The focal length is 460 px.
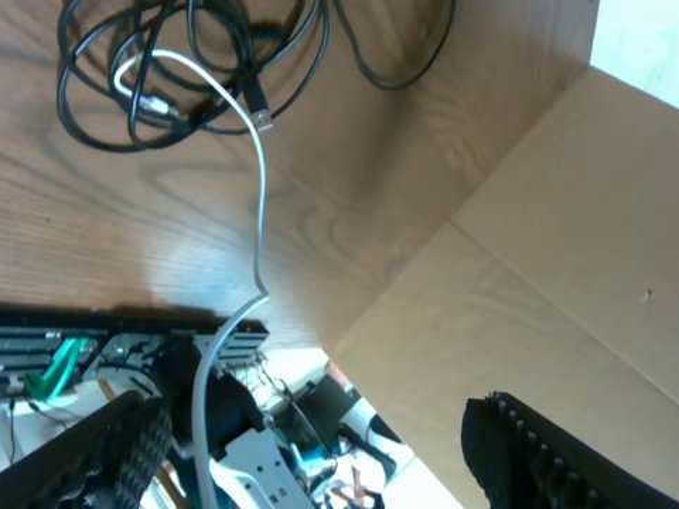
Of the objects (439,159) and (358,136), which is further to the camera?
(439,159)

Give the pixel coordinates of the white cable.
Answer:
[262, 212]

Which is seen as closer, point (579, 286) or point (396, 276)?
point (579, 286)

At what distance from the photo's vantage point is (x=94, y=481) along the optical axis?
0.073 metres

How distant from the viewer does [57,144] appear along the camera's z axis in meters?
0.304

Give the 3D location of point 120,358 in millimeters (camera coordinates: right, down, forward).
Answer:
(-237, 113, 485)

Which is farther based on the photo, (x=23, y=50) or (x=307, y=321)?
(x=307, y=321)

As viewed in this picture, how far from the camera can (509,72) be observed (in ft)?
2.330

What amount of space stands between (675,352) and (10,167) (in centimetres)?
95.6

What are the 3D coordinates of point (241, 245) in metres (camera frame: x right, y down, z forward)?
(-0.115, -0.011, 0.533)

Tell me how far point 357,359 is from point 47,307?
2.365 ft

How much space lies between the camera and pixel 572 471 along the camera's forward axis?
6.6cm

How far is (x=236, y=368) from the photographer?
733 millimetres

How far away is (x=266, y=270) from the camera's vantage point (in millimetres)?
616

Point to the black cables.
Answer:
(169, 78)

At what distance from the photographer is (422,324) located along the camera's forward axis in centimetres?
98.1

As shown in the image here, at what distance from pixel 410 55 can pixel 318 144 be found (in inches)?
5.59

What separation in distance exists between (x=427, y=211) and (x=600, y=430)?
49.0 cm

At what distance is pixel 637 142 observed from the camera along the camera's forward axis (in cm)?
87.4
